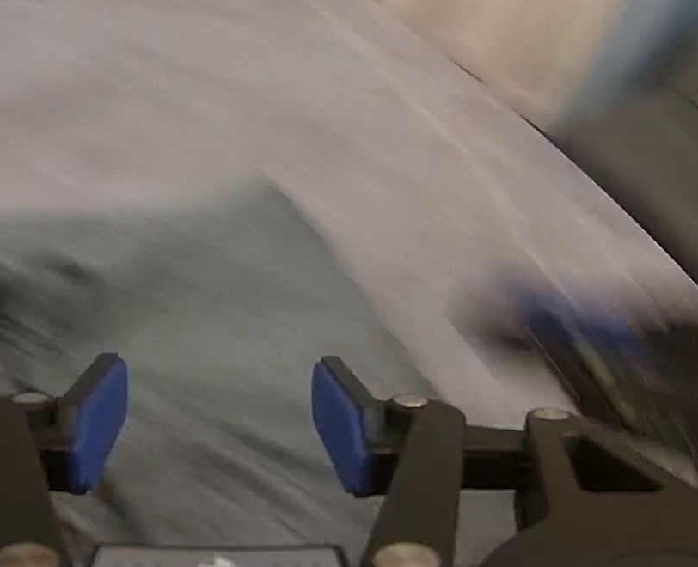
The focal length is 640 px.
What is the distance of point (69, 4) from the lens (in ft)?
1.289

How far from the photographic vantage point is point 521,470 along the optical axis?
0.317 ft

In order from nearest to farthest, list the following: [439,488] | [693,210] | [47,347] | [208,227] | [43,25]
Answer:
[439,488] → [47,347] → [208,227] → [43,25] → [693,210]

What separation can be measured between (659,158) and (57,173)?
832 mm

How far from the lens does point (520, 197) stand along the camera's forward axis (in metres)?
0.423

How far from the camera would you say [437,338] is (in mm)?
304

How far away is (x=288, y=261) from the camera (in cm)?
30.0

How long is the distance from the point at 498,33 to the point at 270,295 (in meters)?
1.676

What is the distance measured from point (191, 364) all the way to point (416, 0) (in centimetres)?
186.5

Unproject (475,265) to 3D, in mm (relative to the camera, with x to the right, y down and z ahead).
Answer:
(71, -9, 353)

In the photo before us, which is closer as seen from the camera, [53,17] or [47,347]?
[47,347]

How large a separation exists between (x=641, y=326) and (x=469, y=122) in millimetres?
199

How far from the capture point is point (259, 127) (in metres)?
0.364

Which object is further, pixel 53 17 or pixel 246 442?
pixel 53 17

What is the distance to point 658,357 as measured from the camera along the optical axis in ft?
1.198

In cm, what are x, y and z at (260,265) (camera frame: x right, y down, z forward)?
(-4.1, -0.8, 29.2)

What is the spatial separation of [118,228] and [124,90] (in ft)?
0.386

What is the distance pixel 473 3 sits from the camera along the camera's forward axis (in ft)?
5.662

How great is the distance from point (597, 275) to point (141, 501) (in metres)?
0.313

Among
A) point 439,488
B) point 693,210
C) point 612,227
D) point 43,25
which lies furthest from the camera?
point 693,210

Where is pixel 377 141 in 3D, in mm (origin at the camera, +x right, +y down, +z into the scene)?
(20, -89, 401)

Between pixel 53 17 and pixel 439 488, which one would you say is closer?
pixel 439 488

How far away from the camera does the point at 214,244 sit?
0.948 ft
